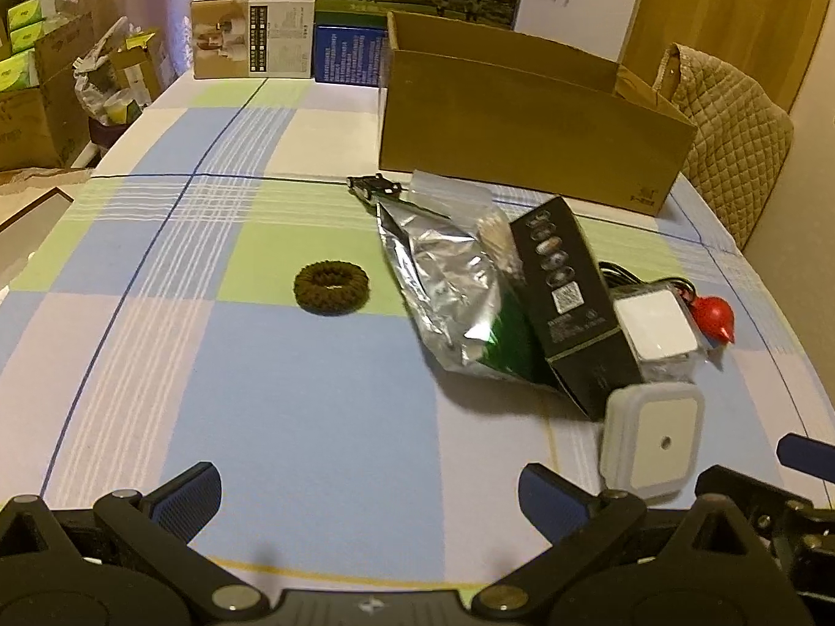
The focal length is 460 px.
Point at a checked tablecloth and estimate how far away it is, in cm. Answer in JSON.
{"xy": [285, 396], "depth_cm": 26.0}
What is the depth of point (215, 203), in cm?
37.5
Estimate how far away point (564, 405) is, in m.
0.273
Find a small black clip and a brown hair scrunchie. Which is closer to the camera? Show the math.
Small black clip: pixel (374, 186), depth ≈ 37.8 cm
Brown hair scrunchie: pixel (332, 287), depth ≈ 31.9 cm
Depths: 31.9 < 37.8
Closer: brown hair scrunchie
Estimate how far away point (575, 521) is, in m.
0.097
